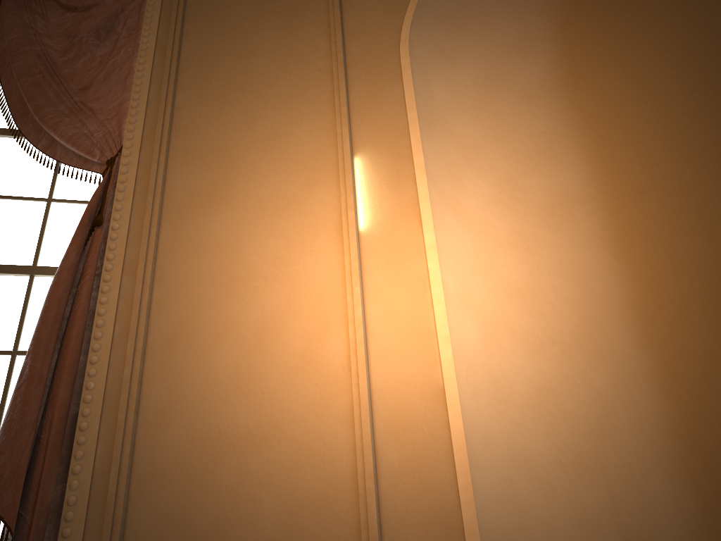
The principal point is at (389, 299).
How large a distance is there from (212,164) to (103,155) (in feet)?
1.45

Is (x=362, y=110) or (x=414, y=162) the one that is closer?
(x=414, y=162)

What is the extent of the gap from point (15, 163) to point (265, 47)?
105cm

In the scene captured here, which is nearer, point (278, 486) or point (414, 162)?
point (278, 486)

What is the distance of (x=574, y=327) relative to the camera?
1.73m

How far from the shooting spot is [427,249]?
1.60 m

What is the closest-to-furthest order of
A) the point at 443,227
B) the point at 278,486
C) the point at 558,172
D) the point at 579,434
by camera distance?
1. the point at 278,486
2. the point at 579,434
3. the point at 443,227
4. the point at 558,172

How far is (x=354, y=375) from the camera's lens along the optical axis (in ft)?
4.97

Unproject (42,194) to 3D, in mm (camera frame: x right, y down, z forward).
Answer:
(-1285, -388, 2315)

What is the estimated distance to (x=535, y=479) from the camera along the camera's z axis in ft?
4.82

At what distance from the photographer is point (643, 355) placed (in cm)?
166

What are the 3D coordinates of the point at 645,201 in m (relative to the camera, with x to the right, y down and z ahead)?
(0.75, -0.29, 1.84)

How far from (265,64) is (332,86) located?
1.11ft

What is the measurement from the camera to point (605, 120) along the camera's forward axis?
2020 mm

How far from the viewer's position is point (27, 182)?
2.33m

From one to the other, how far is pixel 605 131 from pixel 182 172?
54.5 inches

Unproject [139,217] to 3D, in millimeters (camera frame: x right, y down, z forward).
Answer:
(-804, -264, 2011)

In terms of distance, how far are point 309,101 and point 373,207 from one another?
54 cm

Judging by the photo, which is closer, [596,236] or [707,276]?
[707,276]

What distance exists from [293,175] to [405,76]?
46 centimetres

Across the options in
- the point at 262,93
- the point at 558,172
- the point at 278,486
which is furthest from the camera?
the point at 262,93

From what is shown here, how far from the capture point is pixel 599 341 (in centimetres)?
170

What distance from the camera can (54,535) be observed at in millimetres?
1650
